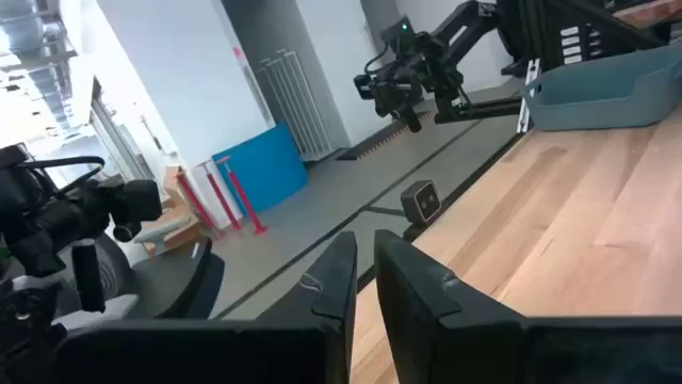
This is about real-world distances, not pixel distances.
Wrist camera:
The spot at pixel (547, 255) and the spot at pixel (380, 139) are 2.9m apart.
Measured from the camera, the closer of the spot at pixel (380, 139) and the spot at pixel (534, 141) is the spot at pixel (534, 141).
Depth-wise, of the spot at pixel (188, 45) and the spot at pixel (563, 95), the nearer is the spot at pixel (563, 95).
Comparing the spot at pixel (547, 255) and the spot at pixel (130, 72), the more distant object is the spot at pixel (130, 72).
